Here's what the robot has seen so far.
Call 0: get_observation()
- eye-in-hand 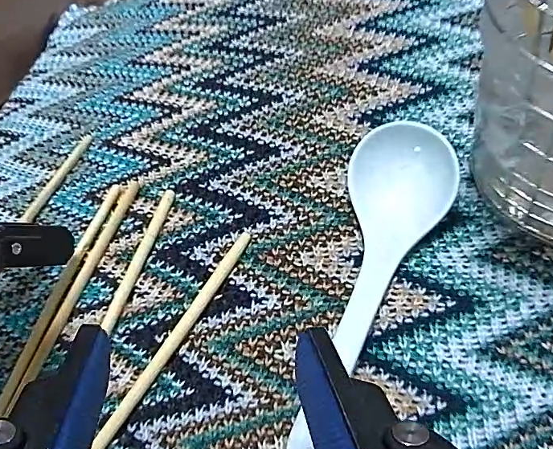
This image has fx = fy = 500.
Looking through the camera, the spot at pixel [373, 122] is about 252 millimetres away.
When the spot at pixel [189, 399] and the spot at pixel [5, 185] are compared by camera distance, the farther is the spot at pixel [5, 185].
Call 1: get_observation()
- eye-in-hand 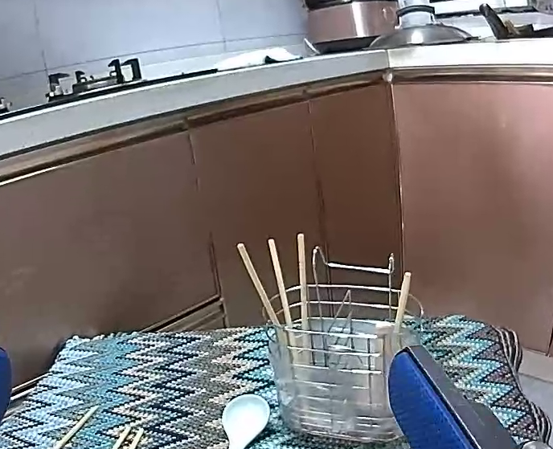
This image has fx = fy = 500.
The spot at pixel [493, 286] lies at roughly 1133 millimetres from the camera.
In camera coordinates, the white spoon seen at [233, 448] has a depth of 449 millimetres.
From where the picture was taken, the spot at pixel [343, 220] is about 1109 millimetres away.
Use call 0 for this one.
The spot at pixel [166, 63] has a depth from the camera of 314 millimetres.
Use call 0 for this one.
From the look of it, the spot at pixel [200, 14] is 338 millimetres from the camera.
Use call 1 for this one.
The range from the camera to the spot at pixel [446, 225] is 1186 millimetres.
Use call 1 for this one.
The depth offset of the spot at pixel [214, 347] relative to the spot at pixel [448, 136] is -464 millimetres.
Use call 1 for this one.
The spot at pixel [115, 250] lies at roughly 723 millimetres from the camera.
